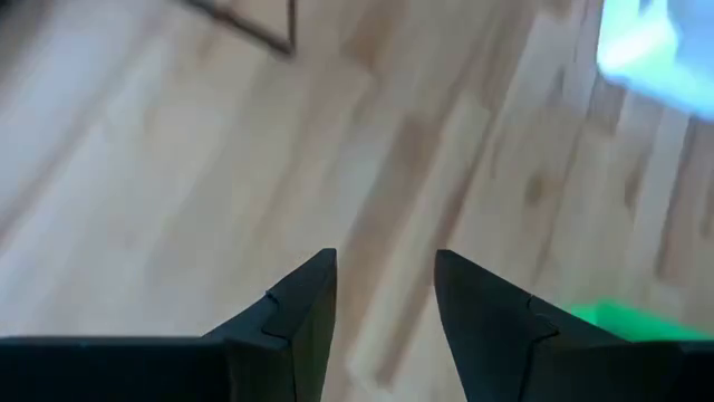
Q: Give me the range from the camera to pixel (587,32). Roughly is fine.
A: 41 cm
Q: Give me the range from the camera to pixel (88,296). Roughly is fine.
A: 26 cm
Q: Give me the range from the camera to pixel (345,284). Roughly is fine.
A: 31 cm
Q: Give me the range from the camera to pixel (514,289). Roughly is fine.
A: 8 cm
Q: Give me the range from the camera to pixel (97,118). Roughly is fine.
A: 28 cm
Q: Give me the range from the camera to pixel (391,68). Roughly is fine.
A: 35 cm
